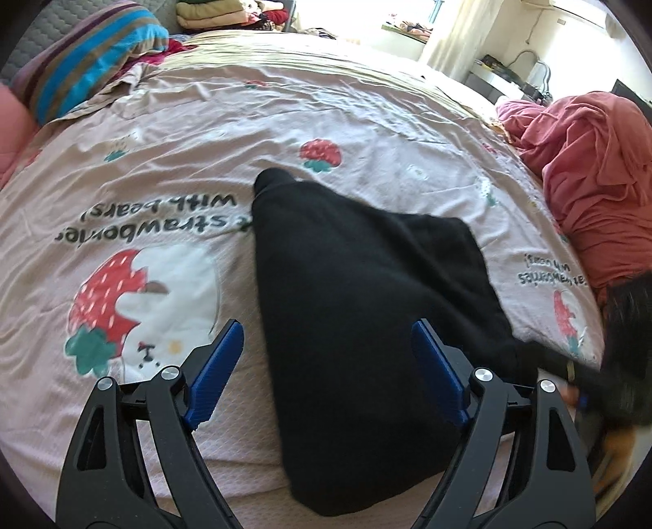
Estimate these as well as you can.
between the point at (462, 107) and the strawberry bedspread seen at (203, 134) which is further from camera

The point at (462, 107) is the farther one.

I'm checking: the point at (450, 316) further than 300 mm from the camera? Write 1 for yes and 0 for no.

0

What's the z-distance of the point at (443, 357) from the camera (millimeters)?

Approximately 82 mm.

